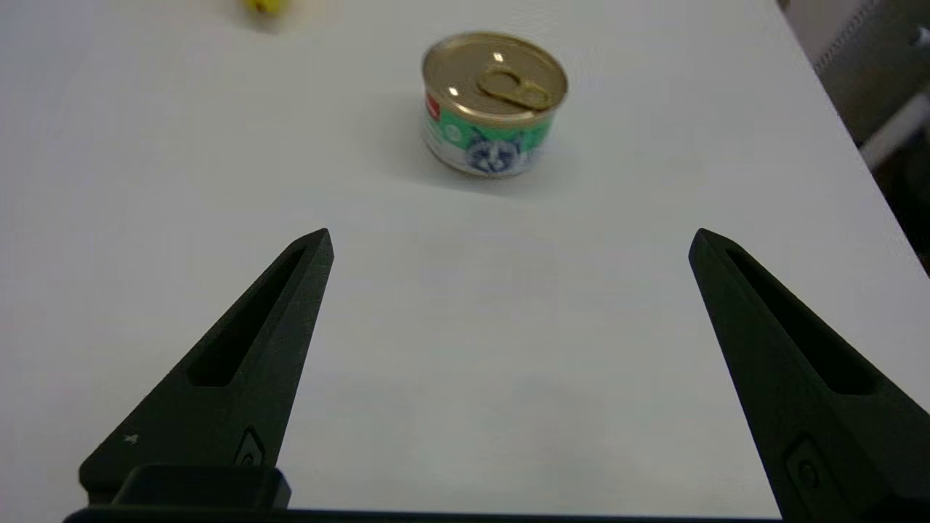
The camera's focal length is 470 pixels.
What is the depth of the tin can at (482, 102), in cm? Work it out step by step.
Actual size ≈ 7.3 cm
Edges: (453, 167), (512, 36)
Size in pixels = √((512 − 453)² + (167 − 36)²) = 144 px
Distance = focal length × actual size / size in pixels = 470 × 7.3 / 144 = 23.8 cm
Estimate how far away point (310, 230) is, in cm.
19.9
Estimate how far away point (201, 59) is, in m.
0.261
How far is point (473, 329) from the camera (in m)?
0.180
